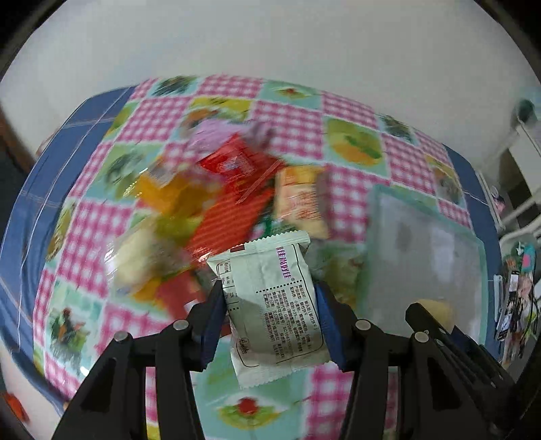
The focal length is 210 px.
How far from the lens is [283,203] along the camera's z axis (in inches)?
8.97

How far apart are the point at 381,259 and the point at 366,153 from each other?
185 millimetres

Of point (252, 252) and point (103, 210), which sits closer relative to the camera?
point (252, 252)

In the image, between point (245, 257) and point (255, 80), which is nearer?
point (245, 257)

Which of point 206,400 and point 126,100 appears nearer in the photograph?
point 206,400

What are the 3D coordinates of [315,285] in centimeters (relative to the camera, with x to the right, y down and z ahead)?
(2.5, 2.9, 10.8)

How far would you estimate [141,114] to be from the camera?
29.9 centimetres

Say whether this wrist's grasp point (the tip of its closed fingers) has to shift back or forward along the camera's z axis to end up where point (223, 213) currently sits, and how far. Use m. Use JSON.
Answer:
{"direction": "forward", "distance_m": 0.101}

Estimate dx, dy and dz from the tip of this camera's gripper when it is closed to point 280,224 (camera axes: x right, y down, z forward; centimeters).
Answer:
(1.2, -4.3, 7.8)

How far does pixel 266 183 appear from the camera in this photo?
0.25 meters

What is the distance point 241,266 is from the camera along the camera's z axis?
0.11m

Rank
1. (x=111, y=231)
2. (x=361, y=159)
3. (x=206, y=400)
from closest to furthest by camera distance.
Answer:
(x=206, y=400)
(x=111, y=231)
(x=361, y=159)

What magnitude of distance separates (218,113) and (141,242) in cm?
25.4

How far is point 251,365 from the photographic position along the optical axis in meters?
0.09

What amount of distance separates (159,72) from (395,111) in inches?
22.22

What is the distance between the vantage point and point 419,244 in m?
0.25

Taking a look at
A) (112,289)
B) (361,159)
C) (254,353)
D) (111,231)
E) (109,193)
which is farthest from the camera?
(361,159)

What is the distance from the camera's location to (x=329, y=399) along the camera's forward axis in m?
0.16

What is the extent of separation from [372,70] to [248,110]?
28.0cm

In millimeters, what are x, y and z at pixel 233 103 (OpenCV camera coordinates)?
(-65, -232, 317)

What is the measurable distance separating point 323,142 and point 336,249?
0.18 m

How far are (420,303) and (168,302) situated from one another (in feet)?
0.73

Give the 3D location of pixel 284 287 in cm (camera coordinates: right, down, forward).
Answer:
(0.8, 2.9, 10.7)

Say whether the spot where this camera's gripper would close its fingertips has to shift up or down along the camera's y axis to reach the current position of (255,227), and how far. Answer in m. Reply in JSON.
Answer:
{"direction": "up", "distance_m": 0.041}

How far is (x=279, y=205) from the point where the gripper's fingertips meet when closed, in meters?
0.12

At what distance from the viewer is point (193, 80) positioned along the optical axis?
1.085ft

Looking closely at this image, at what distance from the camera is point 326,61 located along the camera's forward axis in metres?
0.30
